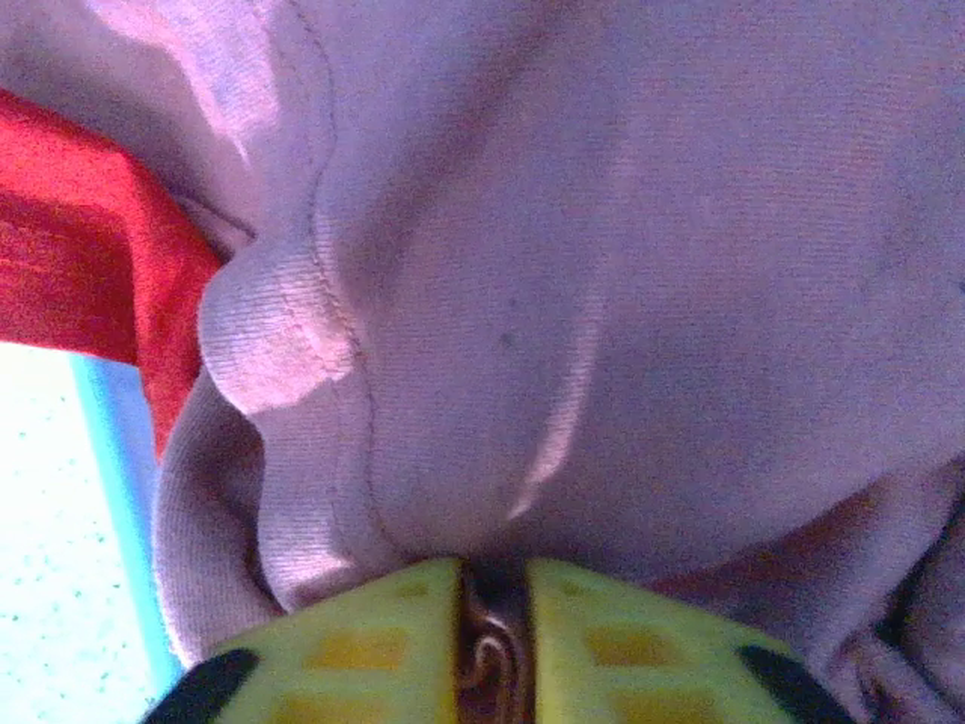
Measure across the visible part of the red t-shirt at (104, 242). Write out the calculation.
True span ≈ 3.9 cm
Opposite edges: (28, 345), (153, 177)
Span in the image = √((153 - 28)² + (345 - 177)²) = 209 px
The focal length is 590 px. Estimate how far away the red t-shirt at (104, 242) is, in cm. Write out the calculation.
Depth = focal length × true span / span in the image = 590 × 3.9 / 209 = 11.0 cm
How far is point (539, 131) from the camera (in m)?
0.079
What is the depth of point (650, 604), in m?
0.073
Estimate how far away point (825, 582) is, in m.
0.087
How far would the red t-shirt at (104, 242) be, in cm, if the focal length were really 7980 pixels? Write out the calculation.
Depth = focal length × true span / span in the image = 7980 × 3.9 / 209 = 148.9 cm
